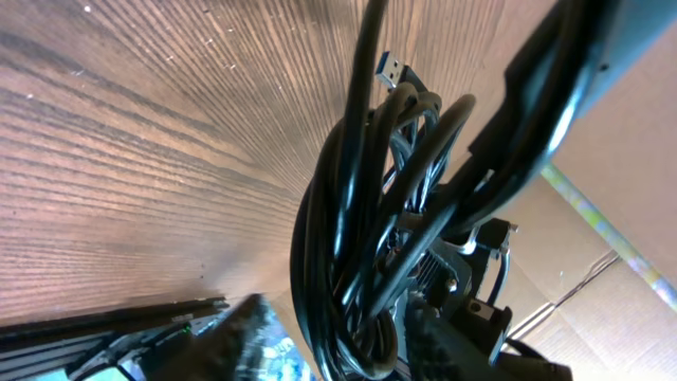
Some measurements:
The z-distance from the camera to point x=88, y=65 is 13 centimeters.
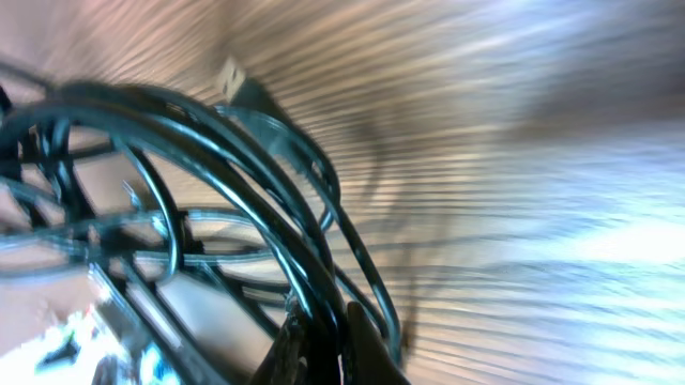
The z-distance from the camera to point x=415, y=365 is 18 centimeters.
